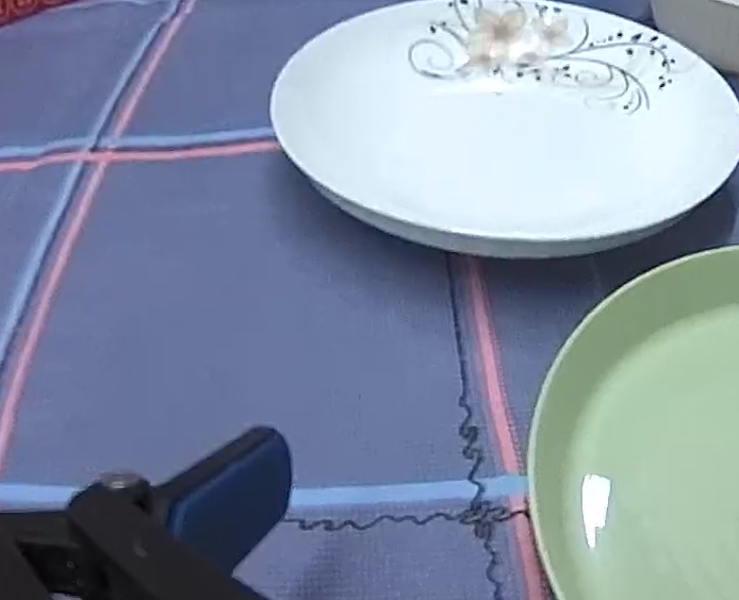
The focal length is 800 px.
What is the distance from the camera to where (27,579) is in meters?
0.077

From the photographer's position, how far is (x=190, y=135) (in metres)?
0.330

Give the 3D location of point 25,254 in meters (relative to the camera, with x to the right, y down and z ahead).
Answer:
(-0.131, -0.014, 0.278)

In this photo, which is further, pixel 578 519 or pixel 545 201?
pixel 545 201

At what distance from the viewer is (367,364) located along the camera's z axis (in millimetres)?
234

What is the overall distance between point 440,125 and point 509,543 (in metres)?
0.189

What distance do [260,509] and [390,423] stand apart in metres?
0.089

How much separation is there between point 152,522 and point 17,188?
0.857 ft

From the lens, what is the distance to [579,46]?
0.343 metres

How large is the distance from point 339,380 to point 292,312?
0.107 ft

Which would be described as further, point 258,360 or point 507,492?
point 258,360

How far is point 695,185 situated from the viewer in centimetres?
25.2

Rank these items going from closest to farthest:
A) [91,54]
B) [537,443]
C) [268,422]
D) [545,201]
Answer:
[537,443] → [268,422] → [545,201] → [91,54]

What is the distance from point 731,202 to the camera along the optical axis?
28.1 cm

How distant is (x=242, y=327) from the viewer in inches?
9.73

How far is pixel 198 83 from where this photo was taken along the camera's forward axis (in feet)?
1.190

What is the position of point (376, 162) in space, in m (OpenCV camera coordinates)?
(0.002, -0.053, 0.304)

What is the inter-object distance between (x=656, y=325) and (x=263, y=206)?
0.482 ft

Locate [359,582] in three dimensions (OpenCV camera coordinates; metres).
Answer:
(-0.005, 0.068, 0.183)

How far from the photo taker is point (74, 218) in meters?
0.293

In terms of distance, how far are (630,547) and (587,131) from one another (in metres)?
0.189

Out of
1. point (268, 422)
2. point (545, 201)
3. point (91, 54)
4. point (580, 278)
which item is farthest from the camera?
point (91, 54)

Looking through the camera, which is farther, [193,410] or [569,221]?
[569,221]
